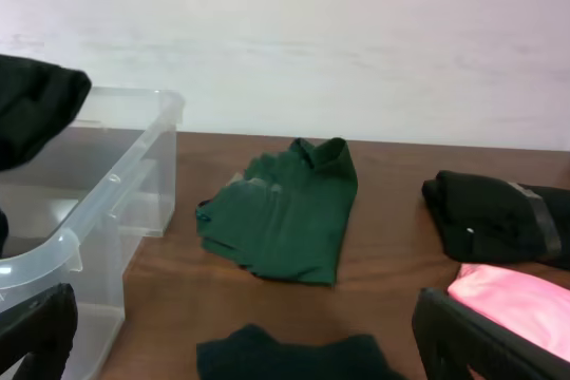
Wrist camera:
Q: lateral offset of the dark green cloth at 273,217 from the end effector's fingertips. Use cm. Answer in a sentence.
For the fingers to line up with the dark green cloth at 273,217, the hand should shift 2.7 centimeters to the right.
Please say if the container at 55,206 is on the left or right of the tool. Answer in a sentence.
The container at 55,206 is positioned to the gripper's left.
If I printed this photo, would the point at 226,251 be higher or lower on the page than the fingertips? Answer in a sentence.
In the photo, the point at 226,251 appears higher than the fingertips.
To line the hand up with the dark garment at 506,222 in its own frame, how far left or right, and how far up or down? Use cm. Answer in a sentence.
In the end effector's frame, pointing the fingers straight at the dark garment at 506,222 calls for a shift of 26.1 centimeters to the right and 10.1 centimeters down.
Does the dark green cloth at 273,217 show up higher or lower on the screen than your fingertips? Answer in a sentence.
In the frame, the dark green cloth at 273,217 appears higher than the fingertips.
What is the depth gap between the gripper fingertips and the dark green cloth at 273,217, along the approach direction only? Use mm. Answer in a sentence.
Looking down the gripper's axis, the fingertips are behind the dark green cloth at 273,217 by 214 millimeters.
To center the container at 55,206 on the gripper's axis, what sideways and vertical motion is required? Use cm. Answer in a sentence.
The sideways and vertical offset from the gripper's axis to the container at 55,206 is 22.7 centimeters to the left and 11.7 centimeters down.
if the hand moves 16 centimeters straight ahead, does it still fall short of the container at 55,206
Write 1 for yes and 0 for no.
1
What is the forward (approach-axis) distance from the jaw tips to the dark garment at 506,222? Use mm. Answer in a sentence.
Only counting the approach direction, the dark garment at 506,222 is forward of the fingertip plane by 226 millimeters.
